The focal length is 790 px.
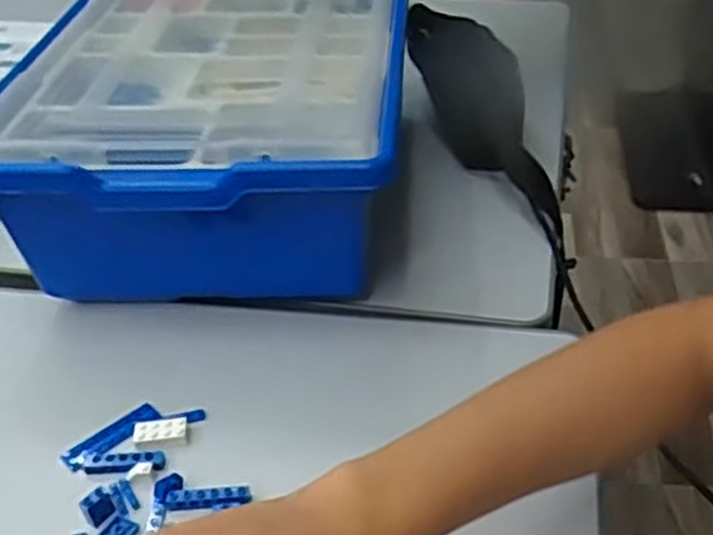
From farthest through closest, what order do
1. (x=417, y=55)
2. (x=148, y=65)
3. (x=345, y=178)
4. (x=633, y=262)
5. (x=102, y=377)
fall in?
(x=633, y=262) > (x=417, y=55) > (x=148, y=65) > (x=102, y=377) > (x=345, y=178)

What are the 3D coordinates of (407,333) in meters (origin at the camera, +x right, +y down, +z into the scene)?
(0.039, 0.049, 0.582)

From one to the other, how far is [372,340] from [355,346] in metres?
0.014

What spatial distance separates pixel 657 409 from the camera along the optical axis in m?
0.373

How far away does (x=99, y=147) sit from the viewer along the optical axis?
52.0 centimetres

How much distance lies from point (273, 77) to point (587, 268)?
44.45 inches

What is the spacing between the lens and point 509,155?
24.87 inches

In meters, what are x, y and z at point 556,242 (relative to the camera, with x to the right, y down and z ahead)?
(0.170, -0.021, 0.661)

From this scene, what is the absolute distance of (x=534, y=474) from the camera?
367 millimetres

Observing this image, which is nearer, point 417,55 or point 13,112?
point 13,112

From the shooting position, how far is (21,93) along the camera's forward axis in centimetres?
60.7

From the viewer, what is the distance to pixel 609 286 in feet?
5.399

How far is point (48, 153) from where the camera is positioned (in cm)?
51.5

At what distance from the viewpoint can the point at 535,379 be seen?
14.52 inches

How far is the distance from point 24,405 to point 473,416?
355mm

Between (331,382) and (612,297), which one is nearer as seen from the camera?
(331,382)

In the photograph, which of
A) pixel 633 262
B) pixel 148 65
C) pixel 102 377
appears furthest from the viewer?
pixel 633 262

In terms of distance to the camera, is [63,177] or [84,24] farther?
[84,24]

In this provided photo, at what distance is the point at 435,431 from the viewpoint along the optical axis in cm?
36.0

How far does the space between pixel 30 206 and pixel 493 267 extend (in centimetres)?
35.5

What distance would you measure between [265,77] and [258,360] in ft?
0.734

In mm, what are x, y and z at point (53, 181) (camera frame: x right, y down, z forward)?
(-189, -53, 520)

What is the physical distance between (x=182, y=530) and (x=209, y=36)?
0.477 meters
